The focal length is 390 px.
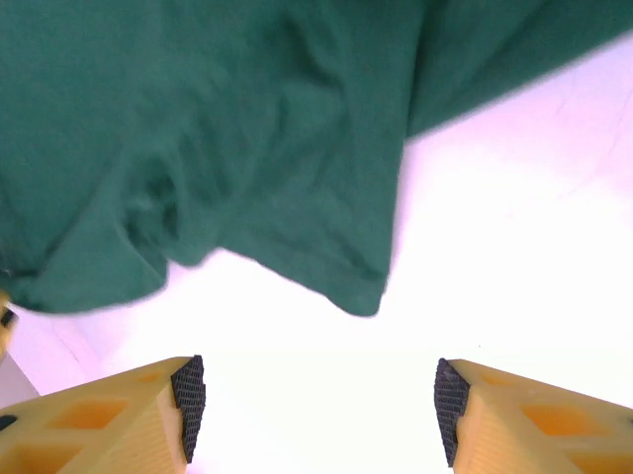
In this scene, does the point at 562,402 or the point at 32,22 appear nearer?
the point at 562,402

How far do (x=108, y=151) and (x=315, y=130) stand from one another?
0.517 feet

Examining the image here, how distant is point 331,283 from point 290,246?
0.102 feet

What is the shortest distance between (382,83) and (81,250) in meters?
0.29

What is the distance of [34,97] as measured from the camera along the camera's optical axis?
26.6 centimetres

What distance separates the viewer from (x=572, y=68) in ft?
0.44

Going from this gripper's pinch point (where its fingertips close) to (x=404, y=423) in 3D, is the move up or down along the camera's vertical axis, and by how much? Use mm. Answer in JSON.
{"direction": "down", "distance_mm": 89}

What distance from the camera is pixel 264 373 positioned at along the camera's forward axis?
0.30m

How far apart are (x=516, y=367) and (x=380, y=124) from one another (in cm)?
14.2

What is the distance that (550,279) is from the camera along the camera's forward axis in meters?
0.17

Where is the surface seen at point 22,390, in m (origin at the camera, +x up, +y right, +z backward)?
(-0.252, -0.479, -0.631)

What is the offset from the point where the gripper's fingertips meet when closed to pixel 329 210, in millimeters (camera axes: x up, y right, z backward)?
(47, 6, -102)

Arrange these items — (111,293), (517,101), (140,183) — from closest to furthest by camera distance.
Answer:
(517,101), (140,183), (111,293)

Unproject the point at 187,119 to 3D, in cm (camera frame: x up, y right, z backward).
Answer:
(6.5, -7.0, -21.3)

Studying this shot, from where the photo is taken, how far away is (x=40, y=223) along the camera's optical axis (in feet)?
1.11

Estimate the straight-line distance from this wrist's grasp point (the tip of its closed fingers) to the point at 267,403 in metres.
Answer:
0.25

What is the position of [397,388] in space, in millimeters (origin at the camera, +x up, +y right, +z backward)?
(-95, 52, -242)

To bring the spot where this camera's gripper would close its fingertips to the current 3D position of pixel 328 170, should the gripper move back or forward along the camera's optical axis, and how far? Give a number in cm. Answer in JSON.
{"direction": "forward", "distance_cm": 9.3}

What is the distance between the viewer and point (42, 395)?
1.950ft

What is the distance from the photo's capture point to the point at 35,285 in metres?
0.37

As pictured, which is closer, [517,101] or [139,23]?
[517,101]

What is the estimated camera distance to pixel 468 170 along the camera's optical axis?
0.17 m

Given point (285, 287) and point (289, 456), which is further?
point (289, 456)

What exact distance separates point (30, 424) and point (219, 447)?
38.5 cm

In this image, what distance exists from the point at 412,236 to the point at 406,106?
0.208 ft

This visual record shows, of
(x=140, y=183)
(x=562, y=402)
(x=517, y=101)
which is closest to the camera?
(x=562, y=402)

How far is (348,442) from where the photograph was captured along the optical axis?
0.957 feet
